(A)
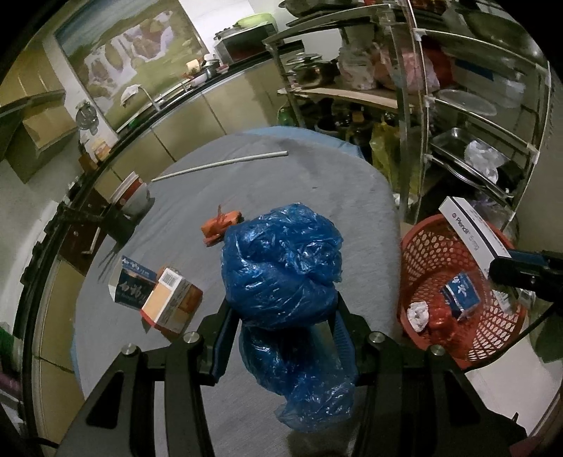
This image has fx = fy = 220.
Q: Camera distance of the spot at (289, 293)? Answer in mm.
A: 88 millimetres
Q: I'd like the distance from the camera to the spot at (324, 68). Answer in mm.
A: 692 millimetres
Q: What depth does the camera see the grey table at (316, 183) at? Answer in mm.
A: 339 millimetres
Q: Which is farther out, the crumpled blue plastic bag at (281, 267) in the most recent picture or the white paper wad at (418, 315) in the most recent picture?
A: the white paper wad
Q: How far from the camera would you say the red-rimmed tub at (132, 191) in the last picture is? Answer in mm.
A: 478 millimetres
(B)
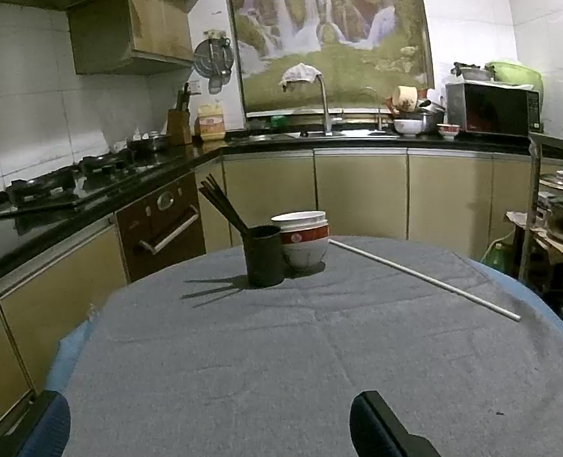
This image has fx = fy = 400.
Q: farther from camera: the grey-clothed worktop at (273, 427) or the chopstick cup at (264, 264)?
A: the chopstick cup
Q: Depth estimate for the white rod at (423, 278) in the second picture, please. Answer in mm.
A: 778 millimetres
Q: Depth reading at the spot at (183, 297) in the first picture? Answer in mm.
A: 264 millimetres
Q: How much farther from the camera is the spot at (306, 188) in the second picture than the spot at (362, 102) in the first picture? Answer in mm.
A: 1306 millimetres
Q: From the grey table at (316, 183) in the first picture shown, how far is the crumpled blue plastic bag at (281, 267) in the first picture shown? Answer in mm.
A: 275 millimetres
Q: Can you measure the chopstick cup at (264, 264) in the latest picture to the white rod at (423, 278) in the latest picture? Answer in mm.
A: 326 millimetres
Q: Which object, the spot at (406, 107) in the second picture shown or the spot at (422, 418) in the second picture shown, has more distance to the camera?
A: the spot at (406, 107) in the second picture shown
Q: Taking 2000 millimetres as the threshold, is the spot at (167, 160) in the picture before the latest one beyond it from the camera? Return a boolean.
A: false
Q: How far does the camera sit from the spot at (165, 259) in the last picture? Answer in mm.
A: 1208 millimetres
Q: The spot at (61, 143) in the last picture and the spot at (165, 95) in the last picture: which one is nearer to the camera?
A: the spot at (61, 143) in the last picture
